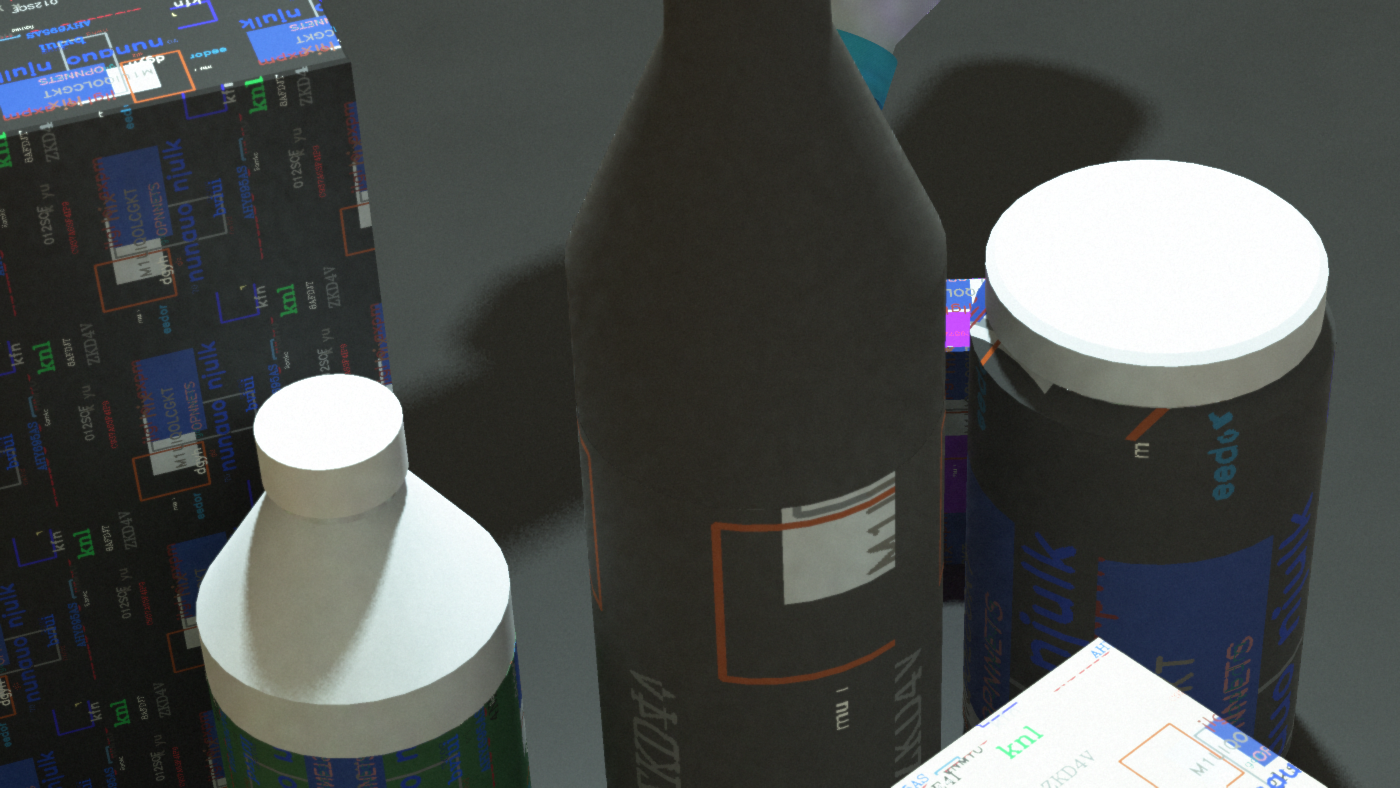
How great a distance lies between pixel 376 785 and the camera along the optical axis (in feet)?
2.19

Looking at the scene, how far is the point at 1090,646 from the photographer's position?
25.34 inches

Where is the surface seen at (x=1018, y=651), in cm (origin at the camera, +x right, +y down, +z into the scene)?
(7.3, 5.9, 73.6)

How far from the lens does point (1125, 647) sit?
718 millimetres

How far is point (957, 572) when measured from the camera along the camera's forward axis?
0.84 meters

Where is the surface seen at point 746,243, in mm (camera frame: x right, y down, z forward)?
(9, -28, 601)

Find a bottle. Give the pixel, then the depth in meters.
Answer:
[358,614], 0.650 meters

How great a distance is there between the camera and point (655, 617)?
2.163ft

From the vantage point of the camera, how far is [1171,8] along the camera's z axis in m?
1.04

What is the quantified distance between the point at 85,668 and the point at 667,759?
0.460 feet

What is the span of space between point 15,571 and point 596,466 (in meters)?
0.14

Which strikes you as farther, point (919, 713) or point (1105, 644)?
point (919, 713)

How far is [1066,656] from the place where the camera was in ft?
2.38

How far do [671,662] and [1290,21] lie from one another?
45.2 centimetres

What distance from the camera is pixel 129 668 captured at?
2.401 feet

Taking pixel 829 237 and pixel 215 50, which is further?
pixel 215 50

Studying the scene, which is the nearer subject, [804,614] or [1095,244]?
[804,614]

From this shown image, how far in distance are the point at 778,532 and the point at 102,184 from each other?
15.5 cm
